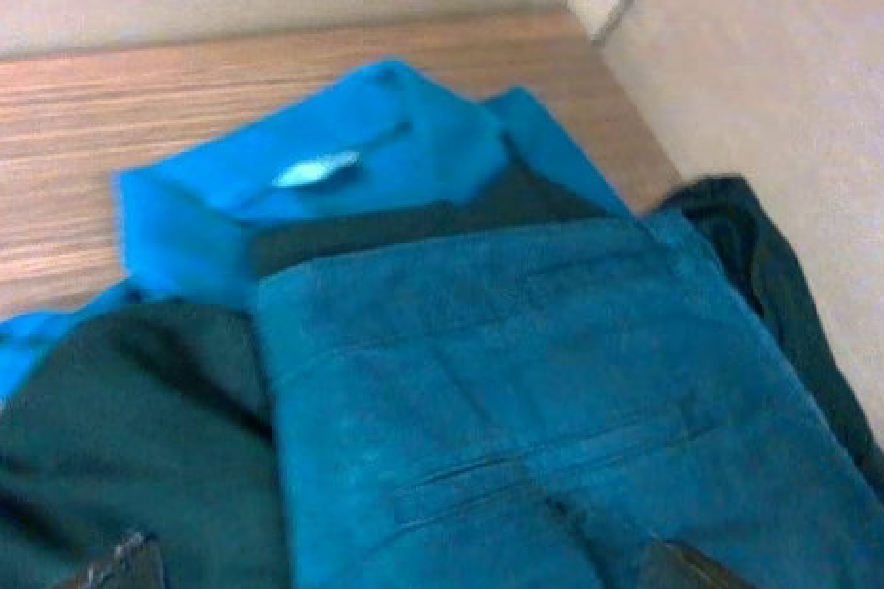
Which way should the camera pan to bring the black garment at x=717, y=202 to the middle of the frame: left or right?
right

If the robot kept only the left half of the image, would the part of the black garment at x=717, y=202 still be visible?
no

